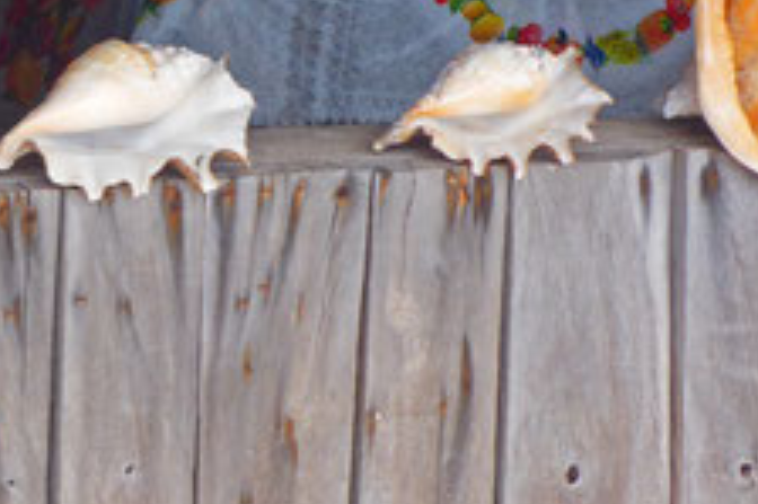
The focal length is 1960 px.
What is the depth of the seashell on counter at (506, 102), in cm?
218.2
